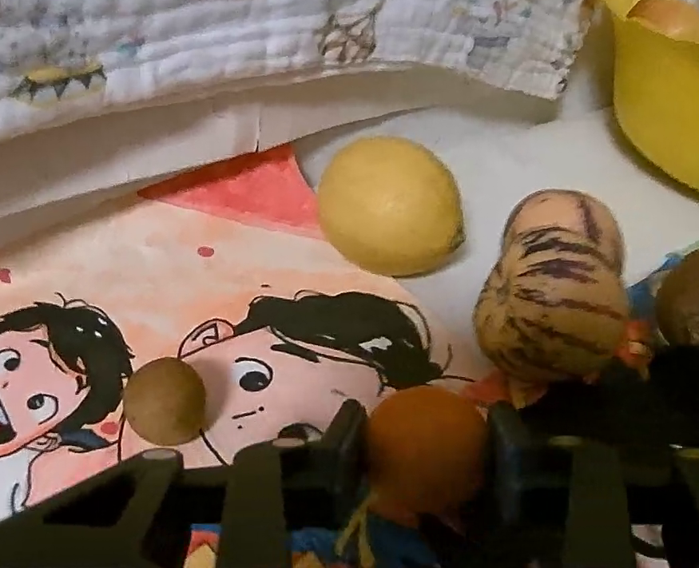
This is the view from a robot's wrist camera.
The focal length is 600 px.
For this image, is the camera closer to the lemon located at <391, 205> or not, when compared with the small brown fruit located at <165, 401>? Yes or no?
No.
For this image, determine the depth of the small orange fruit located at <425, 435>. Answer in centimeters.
The camera is 13.7 cm from the small orange fruit located at <425, 435>.
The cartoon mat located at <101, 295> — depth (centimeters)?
Roughly 23.3 cm.
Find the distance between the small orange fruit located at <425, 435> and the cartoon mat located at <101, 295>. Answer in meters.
Around 0.158 m.
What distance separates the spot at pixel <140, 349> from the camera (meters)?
Estimated at 0.214 m.
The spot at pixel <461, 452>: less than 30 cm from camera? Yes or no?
Yes.
